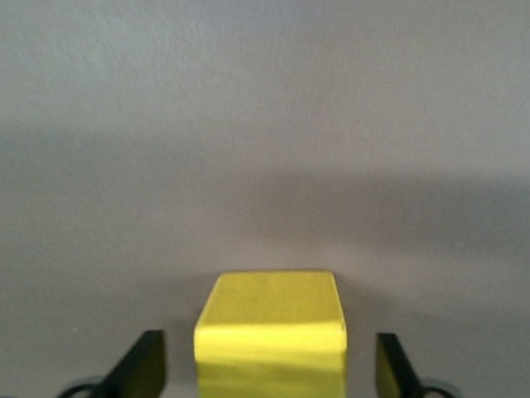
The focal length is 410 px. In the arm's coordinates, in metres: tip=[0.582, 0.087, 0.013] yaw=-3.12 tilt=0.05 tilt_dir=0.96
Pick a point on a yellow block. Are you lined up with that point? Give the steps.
Yellow block: at (271, 335)
Going straight down, the gripper lands at: (273, 347)
Gap right in the image ≈ 0.001 m
Gap up in the image ≈ 0.020 m
Image right, in the arm's axes = (cos(yaw), sin(yaw)) = (cos(-3.12), sin(-3.12)) = (-1.000, -0.022)
Image up, in the arm's axes = (-sin(yaw), cos(yaw)) = (0.022, -1.000)
Move = gap right × image right + gap up × image up = 0.001 × (-1.000, -0.022) + 0.020 × (0.022, -1.000) = (-0.001, -0.020) m
Target = tip + move = (0.582, 0.087) + (-0.001, -0.020) = (0.581, 0.067) m
Distance to move = √((-0.001)² + (-0.020)²) = 0.02002 m
Lined up (within 0.02 m)? 0.02002 ≥ 0.02, so no
